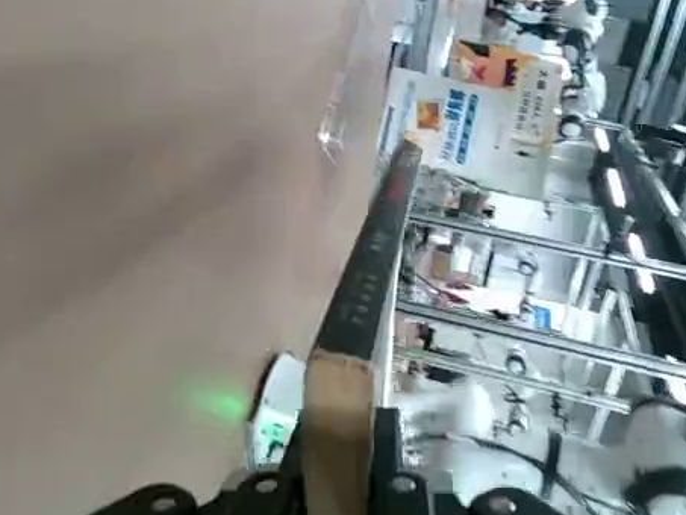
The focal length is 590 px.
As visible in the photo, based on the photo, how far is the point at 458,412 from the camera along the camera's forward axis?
937 millimetres

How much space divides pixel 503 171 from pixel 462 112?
0.431 ft

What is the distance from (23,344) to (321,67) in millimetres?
660

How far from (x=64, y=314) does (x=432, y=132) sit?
2.421ft

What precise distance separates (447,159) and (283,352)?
1.516ft

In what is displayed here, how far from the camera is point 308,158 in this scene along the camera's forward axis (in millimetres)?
985

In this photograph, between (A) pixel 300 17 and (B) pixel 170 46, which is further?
(A) pixel 300 17

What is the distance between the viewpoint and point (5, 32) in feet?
1.195

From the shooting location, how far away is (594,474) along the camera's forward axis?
2.820 feet

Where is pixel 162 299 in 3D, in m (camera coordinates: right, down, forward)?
(-0.186, 0.043, 0.624)

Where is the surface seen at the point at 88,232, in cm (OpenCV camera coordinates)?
(-20.3, -2.0, 48.4)

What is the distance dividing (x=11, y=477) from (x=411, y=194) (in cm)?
42.0

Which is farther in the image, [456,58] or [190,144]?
[456,58]

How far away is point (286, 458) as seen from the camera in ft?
0.405

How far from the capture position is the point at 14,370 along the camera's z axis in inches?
17.30

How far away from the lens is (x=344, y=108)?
113.2 cm

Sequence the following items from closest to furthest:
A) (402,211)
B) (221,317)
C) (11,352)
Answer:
1. (402,211)
2. (11,352)
3. (221,317)

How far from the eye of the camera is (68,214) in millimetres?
455

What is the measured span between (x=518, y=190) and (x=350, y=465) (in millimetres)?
1024

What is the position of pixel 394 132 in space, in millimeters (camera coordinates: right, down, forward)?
(94, -225, 1053)

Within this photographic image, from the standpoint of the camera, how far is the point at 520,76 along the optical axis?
1.075 metres

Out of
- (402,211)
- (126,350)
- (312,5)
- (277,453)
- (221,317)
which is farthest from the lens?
(277,453)

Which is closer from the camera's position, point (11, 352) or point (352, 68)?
point (11, 352)
